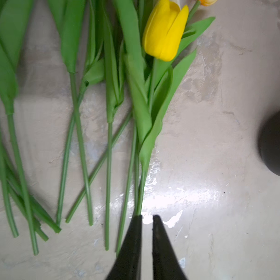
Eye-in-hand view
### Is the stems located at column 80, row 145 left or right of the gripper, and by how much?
Left: 7.3 centimeters

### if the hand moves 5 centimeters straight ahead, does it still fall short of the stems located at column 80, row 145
Yes

